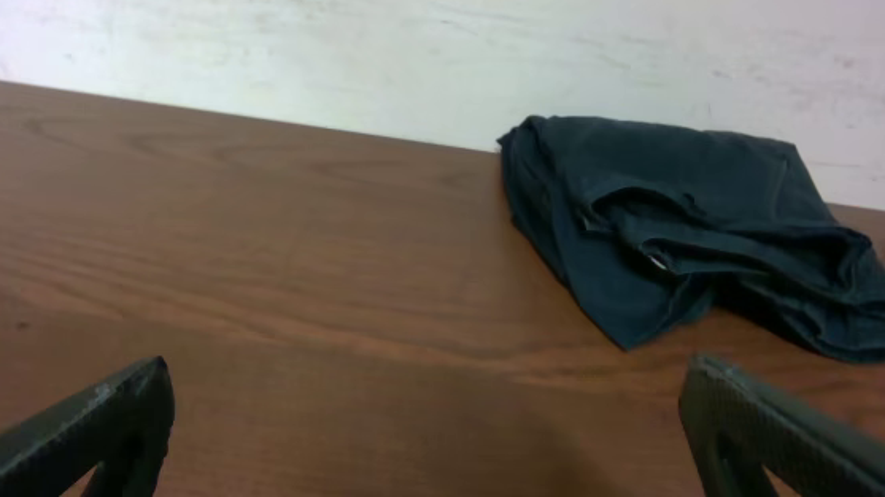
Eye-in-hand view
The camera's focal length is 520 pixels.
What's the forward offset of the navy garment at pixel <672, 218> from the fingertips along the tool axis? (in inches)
about 9.8 in
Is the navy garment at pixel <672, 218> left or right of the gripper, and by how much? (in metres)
0.171 m right
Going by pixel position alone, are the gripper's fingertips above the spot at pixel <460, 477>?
yes
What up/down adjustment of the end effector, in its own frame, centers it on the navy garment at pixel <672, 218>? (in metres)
0.082 m down
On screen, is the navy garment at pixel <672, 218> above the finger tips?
yes
